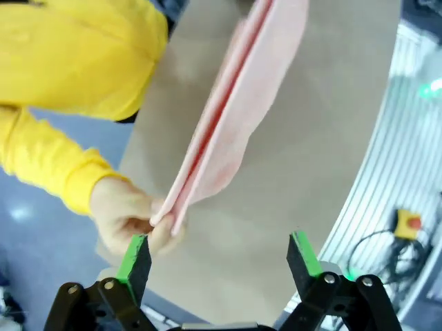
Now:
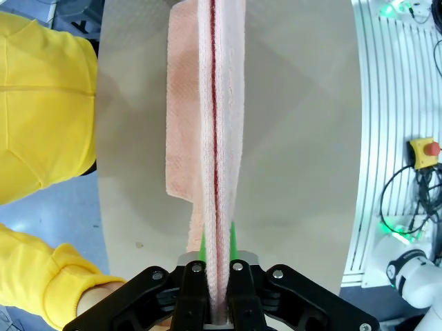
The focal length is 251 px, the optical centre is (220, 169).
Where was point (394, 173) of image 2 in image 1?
[374, 231]
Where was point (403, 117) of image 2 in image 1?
[401, 187]
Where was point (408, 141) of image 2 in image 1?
[397, 209]
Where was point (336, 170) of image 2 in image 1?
[321, 202]
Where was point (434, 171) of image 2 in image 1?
[410, 245]
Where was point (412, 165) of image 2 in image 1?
[392, 231]
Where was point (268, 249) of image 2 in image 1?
[240, 244]
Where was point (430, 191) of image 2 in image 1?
[400, 262]
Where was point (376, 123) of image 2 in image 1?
[375, 182]
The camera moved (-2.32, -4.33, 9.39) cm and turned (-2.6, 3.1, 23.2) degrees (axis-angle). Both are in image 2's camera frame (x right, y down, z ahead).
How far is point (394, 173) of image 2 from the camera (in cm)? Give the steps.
In image 1: (374, 231)
Lens distortion: too large to triangulate
Estimated depth ≈ 59.8 cm
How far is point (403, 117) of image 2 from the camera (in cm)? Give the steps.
In image 1: (401, 187)
Lens distortion: too large to triangulate
Estimated depth ≈ 57.1 cm
